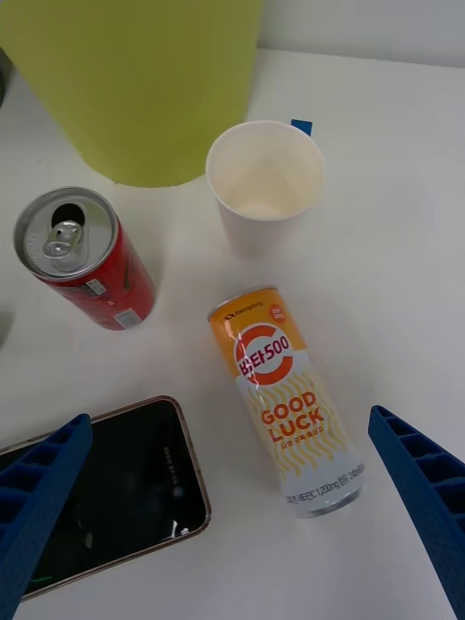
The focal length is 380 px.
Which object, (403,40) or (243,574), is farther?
(403,40)

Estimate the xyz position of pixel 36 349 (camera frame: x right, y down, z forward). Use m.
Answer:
(-0.143, 0.028, 0.277)

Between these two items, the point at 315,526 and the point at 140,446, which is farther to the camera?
the point at 315,526

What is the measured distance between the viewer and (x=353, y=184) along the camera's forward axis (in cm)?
31.8

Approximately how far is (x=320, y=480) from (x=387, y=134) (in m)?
0.293

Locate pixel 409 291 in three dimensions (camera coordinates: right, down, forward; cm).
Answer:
(13.6, -1.5, 29.0)

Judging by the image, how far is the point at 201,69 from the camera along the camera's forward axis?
0.223 m

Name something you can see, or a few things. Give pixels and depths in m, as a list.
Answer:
- paper cup (264, 185): 0.285 m

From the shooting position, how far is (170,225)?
307mm

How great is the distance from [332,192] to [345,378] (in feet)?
0.504

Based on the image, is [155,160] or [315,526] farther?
[155,160]

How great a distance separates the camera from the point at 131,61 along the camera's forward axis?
20.1cm

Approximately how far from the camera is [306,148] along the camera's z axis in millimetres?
233

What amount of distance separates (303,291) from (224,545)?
0.182m

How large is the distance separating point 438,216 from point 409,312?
89 mm

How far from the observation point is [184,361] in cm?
27.4

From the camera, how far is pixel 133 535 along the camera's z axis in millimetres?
209

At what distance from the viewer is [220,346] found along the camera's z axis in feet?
0.801
